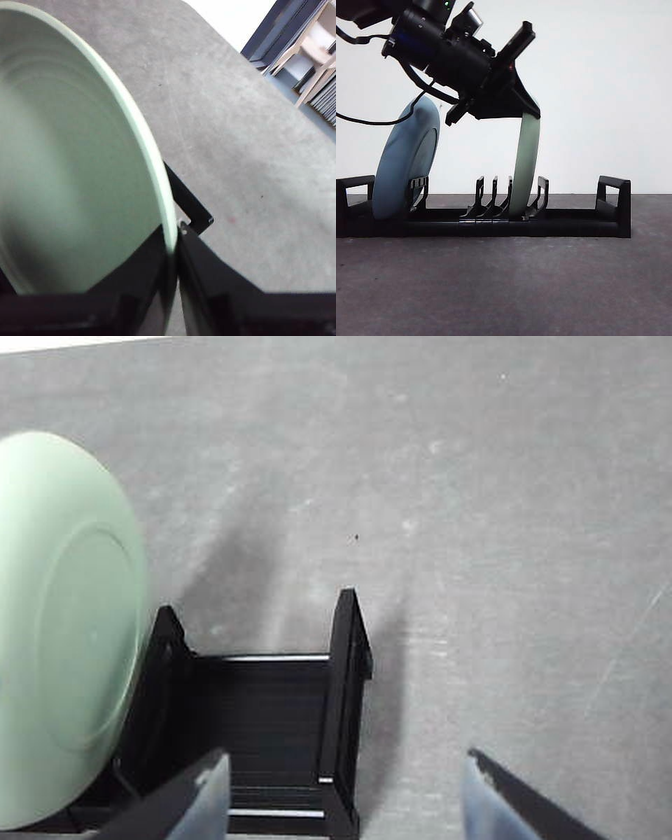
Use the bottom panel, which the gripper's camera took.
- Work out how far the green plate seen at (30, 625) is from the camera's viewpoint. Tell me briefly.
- 0.291 m.
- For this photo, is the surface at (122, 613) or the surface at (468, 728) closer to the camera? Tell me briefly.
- The surface at (122, 613) is nearer.
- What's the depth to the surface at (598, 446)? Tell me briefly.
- 0.542 m or so.
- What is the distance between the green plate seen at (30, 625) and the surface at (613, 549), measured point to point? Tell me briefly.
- Roughly 0.367 m in a straight line.
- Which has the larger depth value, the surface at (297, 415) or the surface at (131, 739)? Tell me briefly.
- The surface at (297, 415) sits farther back.
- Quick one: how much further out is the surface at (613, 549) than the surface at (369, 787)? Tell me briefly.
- 0.076 m, approximately.
